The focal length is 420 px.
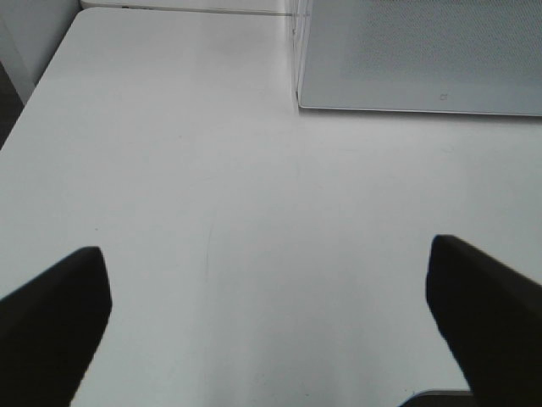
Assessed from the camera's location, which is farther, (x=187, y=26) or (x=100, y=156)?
(x=187, y=26)

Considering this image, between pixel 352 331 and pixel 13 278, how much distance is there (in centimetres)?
31.1

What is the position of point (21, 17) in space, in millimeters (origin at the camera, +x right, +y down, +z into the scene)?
(-316, -214, 538)

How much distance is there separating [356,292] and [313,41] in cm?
26.7

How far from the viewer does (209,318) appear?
37.0cm

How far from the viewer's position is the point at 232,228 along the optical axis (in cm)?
43.0

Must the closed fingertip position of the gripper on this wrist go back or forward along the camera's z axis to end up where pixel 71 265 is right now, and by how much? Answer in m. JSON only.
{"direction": "back", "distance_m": 0.018}

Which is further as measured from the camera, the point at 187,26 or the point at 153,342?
the point at 187,26

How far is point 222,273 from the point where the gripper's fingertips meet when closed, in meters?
0.29

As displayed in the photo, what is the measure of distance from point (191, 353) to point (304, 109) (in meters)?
0.33

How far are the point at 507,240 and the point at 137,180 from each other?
396mm

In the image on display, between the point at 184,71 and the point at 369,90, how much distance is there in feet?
0.85

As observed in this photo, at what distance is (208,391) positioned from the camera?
1.094 feet

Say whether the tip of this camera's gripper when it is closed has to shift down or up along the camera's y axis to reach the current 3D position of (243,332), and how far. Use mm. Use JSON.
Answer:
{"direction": "down", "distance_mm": 96}

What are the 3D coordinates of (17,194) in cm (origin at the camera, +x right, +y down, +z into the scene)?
(-26.7, 1.0, 44.7)

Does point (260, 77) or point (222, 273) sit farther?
point (260, 77)

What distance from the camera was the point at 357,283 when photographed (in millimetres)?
396

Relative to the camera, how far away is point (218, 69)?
0.60 metres

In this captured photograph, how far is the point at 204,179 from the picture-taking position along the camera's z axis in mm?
469

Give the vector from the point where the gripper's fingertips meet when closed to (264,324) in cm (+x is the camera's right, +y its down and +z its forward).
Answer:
(-0.4, 9.1, 24.8)

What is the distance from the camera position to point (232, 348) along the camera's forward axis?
0.35 metres

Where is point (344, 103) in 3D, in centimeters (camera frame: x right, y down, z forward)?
(9.4, -10.2, 52.6)

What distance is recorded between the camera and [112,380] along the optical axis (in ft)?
1.10

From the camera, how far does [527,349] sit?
8.2 cm

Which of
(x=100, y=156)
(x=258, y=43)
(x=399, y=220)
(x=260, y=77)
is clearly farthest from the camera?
(x=258, y=43)

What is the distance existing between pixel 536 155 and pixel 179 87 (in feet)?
1.51

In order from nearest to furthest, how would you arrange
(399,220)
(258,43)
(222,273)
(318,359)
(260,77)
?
1. (318,359)
2. (222,273)
3. (399,220)
4. (260,77)
5. (258,43)
